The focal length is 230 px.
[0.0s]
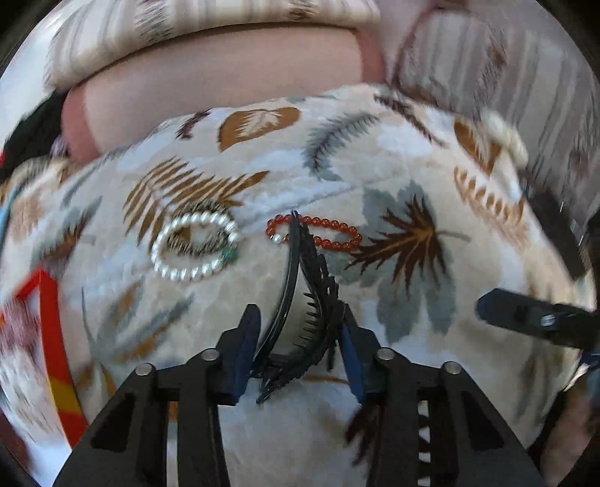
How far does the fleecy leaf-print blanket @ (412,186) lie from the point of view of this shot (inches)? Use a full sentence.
Relative to the camera, the fleecy leaf-print blanket @ (412,186) sits at a depth of 8.8 in.
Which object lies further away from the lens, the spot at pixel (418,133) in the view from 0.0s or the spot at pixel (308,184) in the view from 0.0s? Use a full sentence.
In terms of distance to the camera, between the spot at pixel (418,133) in the view from 0.0s and the spot at pixel (308,184) in the view from 0.0s the larger belongs to the spot at pixel (418,133) in the view from 0.0s.
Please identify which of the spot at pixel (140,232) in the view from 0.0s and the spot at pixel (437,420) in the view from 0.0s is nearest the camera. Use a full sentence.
Looking at the spot at pixel (140,232) in the view from 0.0s and the spot at pixel (437,420) in the view from 0.0s, what sits nearer the lens is the spot at pixel (437,420) in the view from 0.0s.
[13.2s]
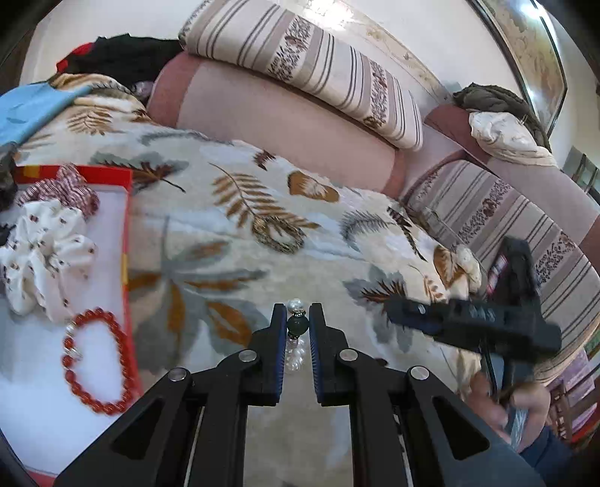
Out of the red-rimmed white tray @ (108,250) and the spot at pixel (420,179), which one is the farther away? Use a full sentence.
Comparing how far the red-rimmed white tray @ (108,250) and the spot at pixel (420,179) are from the camera, the farther is the spot at pixel (420,179).
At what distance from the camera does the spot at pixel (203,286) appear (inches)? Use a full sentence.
Along the camera's viewing axis, the spot at pixel (203,286) is 7.0 in out.
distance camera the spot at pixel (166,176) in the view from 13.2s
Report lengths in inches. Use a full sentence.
In camera coordinates, the spot at pixel (166,176) in the view from 13.2s has a depth of 9.9 in.
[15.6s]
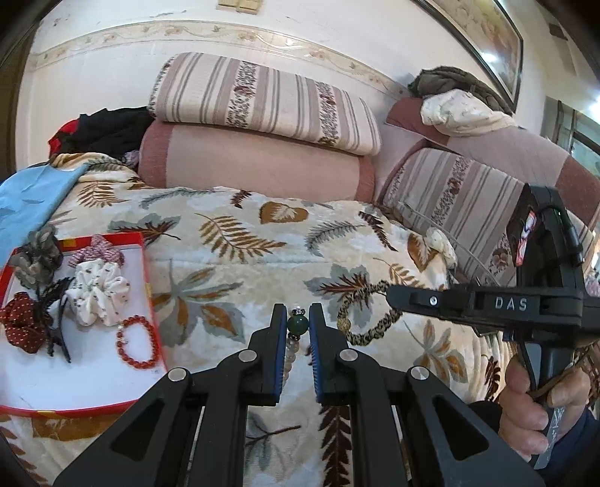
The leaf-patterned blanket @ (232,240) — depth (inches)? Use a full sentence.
The camera sees the leaf-patterned blanket @ (232,240) at a depth of 16.1 in.
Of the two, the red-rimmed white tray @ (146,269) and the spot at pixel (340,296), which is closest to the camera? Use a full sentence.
Checking the red-rimmed white tray @ (146,269) against the spot at pixel (340,296), the one with less depth is the red-rimmed white tray @ (146,269).
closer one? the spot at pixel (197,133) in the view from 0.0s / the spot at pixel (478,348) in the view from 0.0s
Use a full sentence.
Between the spot at pixel (197,133) in the view from 0.0s and the spot at pixel (478,348) in the view from 0.0s, the one more in the foreground is the spot at pixel (478,348) in the view from 0.0s.
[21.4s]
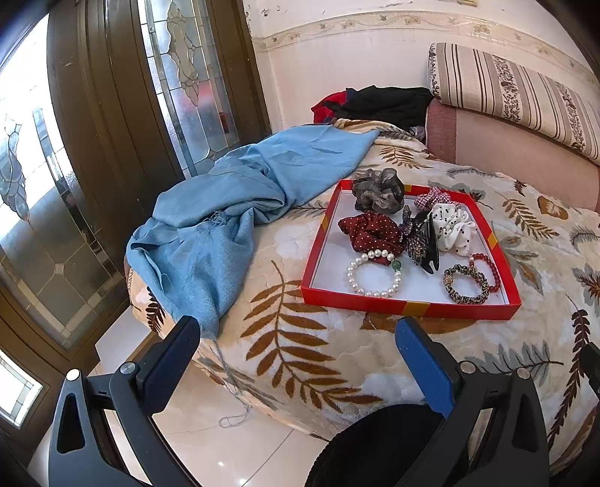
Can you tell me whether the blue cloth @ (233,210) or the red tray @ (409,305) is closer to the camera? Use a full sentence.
In this photo, of the blue cloth @ (233,210) and the red tray @ (409,305), the one closer to the camera is the red tray.
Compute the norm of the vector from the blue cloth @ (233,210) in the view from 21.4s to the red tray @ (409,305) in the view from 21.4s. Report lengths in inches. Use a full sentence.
The direct distance between the blue cloth @ (233,210) in the view from 21.4s and the red tray @ (409,305) in the view from 21.4s works out to 11.2 in.
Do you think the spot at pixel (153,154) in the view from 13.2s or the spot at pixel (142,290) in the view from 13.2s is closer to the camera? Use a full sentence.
Weighing the spot at pixel (153,154) in the view from 13.2s against the spot at pixel (142,290) in the view from 13.2s for camera distance, the nearer is the spot at pixel (142,290) in the view from 13.2s.
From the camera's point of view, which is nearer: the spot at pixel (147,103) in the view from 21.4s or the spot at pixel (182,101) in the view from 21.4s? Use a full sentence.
Of the spot at pixel (147,103) in the view from 21.4s and the spot at pixel (182,101) in the view from 21.4s, the camera is closer to the spot at pixel (147,103) in the view from 21.4s.
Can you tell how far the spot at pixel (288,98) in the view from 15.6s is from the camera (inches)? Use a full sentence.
The spot at pixel (288,98) in the view from 15.6s has a depth from the camera of 22.9 in.
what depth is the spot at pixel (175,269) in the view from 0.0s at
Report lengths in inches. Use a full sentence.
From the lens, the spot at pixel (175,269) in the view from 0.0s is about 6.3 in away.
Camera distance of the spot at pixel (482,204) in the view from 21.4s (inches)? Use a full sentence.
From the lens, the spot at pixel (482,204) in the view from 21.4s is about 14.1 in away.
